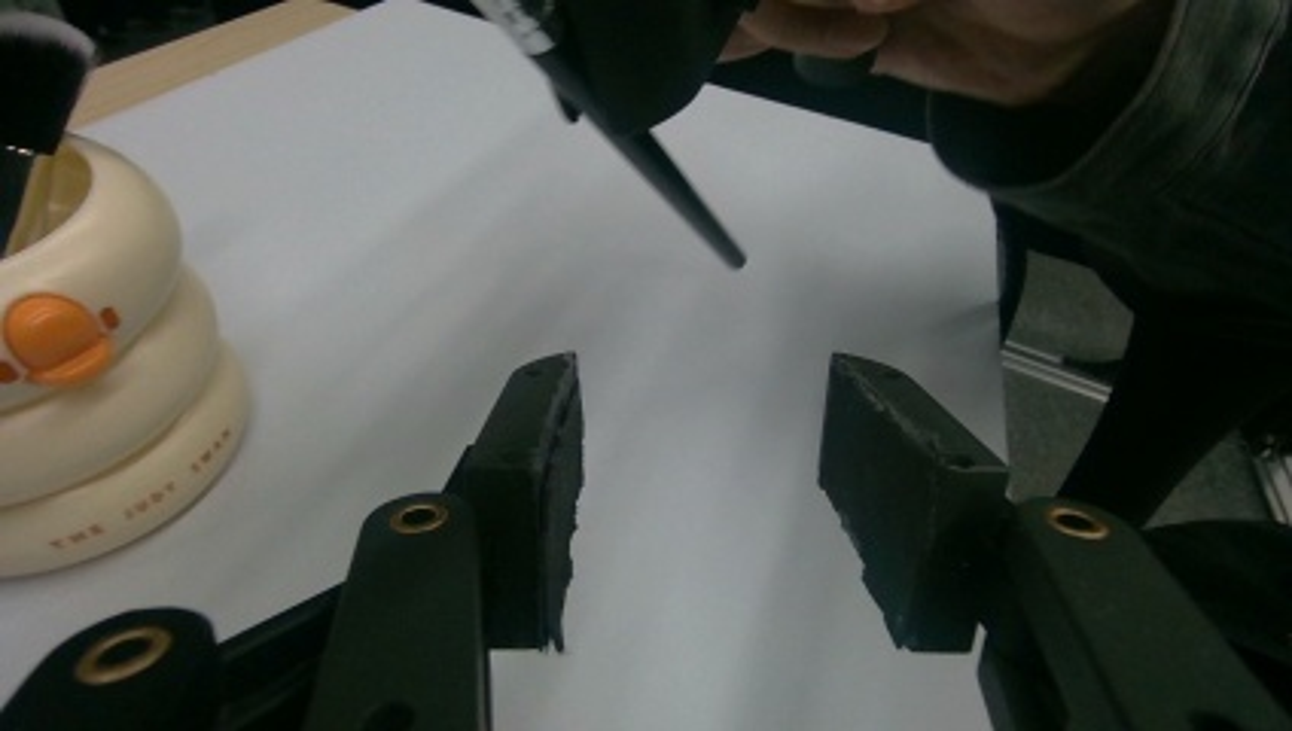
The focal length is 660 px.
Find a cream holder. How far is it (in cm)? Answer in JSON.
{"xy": [86, 281], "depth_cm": 15.6}
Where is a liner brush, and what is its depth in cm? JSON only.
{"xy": [47, 50], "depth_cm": 17.0}
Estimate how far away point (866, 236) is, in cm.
38.7
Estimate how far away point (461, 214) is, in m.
0.346
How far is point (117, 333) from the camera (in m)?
0.164
